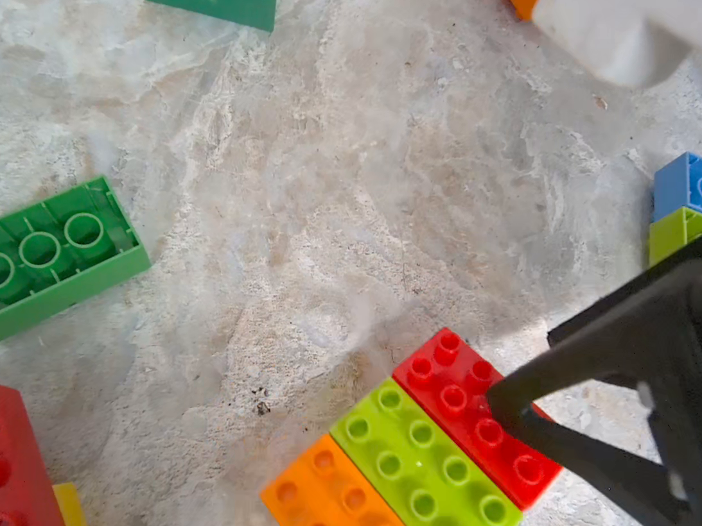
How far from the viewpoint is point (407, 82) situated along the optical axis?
0.800ft

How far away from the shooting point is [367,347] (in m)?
0.186

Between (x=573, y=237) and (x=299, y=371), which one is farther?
(x=573, y=237)

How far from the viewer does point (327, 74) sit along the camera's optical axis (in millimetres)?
233

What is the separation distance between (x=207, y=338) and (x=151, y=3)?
15.7cm

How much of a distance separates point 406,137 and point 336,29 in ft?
0.219

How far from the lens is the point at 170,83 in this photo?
20.9cm

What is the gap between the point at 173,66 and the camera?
212 millimetres

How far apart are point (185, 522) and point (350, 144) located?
6.76 inches

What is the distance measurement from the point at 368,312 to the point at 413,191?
64 mm

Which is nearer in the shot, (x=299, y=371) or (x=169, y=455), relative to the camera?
(x=169, y=455)

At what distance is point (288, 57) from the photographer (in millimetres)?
230

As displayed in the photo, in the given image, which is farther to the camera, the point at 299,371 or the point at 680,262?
the point at 299,371

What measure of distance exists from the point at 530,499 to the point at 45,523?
0.149 metres

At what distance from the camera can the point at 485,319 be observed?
0.205m

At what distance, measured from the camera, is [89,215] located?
15.6 centimetres

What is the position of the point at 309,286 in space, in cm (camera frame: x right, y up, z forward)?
(-1.9, -1.1, 19.0)

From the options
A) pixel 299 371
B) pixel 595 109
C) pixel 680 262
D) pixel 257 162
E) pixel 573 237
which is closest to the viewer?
pixel 680 262

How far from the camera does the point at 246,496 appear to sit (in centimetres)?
15.2

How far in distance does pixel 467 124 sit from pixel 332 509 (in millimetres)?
193

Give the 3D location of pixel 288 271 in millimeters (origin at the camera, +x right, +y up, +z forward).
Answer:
(-28, -4, 190)

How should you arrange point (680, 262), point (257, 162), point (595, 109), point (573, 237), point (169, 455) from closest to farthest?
point (680, 262) → point (169, 455) → point (257, 162) → point (573, 237) → point (595, 109)

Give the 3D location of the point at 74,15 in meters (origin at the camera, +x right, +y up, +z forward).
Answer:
(-0.127, 0.104, 0.209)
